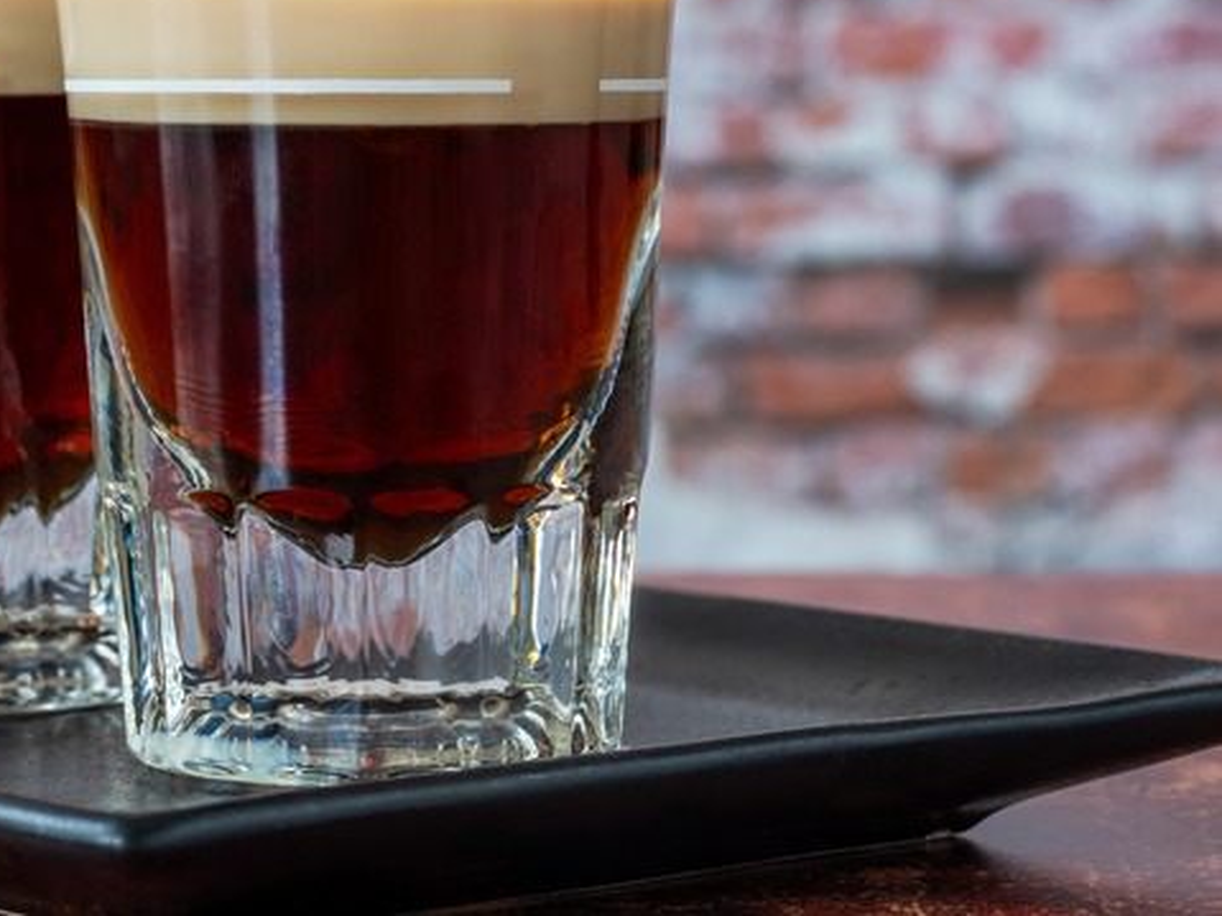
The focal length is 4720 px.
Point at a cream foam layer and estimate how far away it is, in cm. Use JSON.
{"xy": [366, 31], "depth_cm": 38.5}
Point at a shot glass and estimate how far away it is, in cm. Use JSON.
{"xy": [366, 315], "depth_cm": 39.1}
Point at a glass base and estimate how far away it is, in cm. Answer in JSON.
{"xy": [360, 651], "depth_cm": 39.7}
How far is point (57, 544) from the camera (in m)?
0.442
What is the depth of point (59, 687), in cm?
43.9
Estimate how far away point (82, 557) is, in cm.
44.2
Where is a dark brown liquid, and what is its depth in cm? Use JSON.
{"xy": [368, 310], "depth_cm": 39.1}
